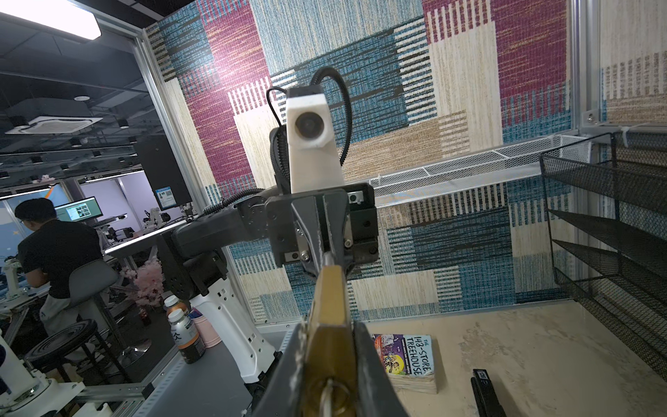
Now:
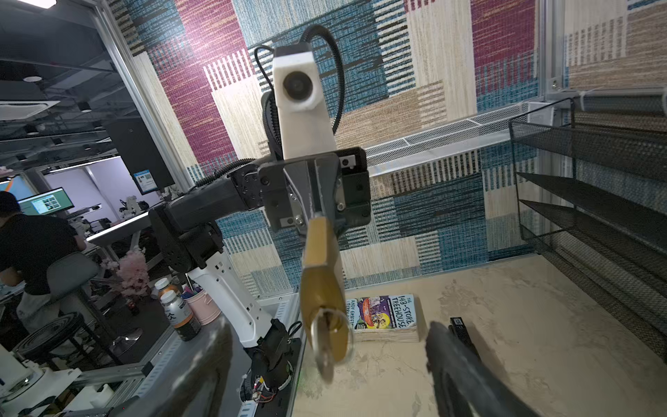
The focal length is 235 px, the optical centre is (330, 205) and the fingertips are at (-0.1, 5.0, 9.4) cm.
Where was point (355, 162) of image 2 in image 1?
[362, 198]
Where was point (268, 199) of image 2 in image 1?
[273, 234]
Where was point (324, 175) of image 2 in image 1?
[333, 212]
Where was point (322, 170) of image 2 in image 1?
[330, 207]
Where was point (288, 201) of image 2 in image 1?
[294, 236]
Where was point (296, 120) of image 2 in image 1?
[306, 156]
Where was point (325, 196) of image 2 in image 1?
[334, 234]
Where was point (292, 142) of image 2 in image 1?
[300, 177]
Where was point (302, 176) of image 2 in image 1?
[310, 212]
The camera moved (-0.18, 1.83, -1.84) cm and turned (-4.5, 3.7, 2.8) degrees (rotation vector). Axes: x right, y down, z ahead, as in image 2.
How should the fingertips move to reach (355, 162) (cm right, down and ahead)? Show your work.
Match in image 1: (362, 198)
Lens distortion: small, but non-square pixels can throw off triangulation
Depth by eye ≈ 22.4 cm
Right of the camera ≈ 2.4 cm
Down from the camera ≈ -3.9 cm
Offset = (right, down, depth) - fingertips = (2.4, -3.9, 22.4) - (-0.1, 5.0, 9.4) = (2.5, -8.9, 13.0) cm
Between the fingers? no
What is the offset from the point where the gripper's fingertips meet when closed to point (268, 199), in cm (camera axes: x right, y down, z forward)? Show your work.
Match in image 1: (273, 234)
Lens distortion: small, but non-square pixels can throw off triangulation
Depth by eye ≈ 21.7 cm
Right of the camera = (x - centre x) · depth / focal length = (268 - 330) · 21.7 / 235 = -5.7 cm
Down from the camera = (y - centre y) · depth / focal length = (199 - 205) · 21.7 / 235 = -0.6 cm
Offset = (right, down, depth) - fingertips = (-5.7, -0.6, 21.7) - (-0.1, 5.0, 9.4) = (-5.6, -5.6, 12.3) cm
Between the fingers? no
